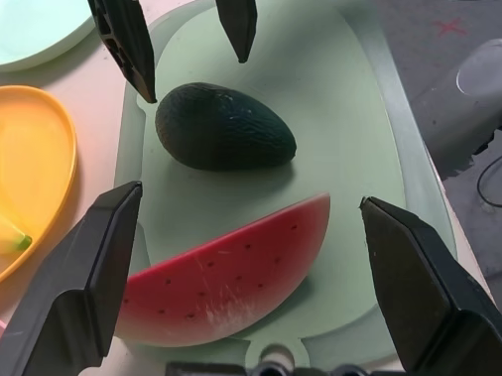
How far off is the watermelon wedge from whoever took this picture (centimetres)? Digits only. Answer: 19.0
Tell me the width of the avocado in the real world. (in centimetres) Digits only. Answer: 5.5
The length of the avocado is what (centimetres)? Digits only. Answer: 9.3
